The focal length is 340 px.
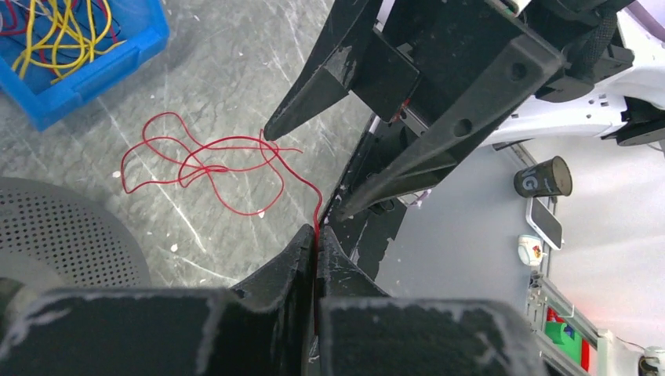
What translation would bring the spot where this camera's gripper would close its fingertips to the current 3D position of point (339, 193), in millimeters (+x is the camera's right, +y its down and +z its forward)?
(17, -13, 347)

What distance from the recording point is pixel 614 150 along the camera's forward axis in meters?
0.90

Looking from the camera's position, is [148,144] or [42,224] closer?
[42,224]

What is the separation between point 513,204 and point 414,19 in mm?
675

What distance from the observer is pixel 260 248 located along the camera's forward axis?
41.3 centimetres

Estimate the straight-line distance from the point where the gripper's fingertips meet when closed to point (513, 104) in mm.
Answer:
104

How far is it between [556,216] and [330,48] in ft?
2.94

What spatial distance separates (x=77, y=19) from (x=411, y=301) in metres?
0.45

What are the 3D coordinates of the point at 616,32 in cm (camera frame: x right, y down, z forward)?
(22.3, -12.3, 26.1)

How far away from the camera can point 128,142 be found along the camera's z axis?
35.6cm

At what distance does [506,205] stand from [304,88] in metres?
0.68

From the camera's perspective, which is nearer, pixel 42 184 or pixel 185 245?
pixel 42 184

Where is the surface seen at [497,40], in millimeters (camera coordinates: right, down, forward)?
(79, -71, 159)

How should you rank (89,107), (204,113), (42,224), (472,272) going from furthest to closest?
(472,272) > (204,113) > (89,107) > (42,224)

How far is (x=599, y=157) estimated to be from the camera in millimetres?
935

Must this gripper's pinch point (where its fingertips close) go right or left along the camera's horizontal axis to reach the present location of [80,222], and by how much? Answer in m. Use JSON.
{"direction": "left", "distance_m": 0.193}

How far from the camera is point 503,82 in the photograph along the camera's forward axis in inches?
5.87

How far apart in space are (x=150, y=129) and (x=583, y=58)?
40.5 cm

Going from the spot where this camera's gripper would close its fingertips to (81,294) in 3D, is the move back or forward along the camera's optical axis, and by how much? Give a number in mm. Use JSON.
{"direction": "back", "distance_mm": 115}

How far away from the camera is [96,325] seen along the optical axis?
32 millimetres

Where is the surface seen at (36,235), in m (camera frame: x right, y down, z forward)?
(-0.220, 0.034, 0.249)

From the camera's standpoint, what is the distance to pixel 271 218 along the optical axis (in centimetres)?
42.9

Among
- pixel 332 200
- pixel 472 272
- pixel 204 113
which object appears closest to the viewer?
pixel 204 113

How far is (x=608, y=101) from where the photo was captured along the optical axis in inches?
15.64

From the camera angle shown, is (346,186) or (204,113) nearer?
(204,113)

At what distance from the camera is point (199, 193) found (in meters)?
0.39

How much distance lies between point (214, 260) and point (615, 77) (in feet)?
1.43
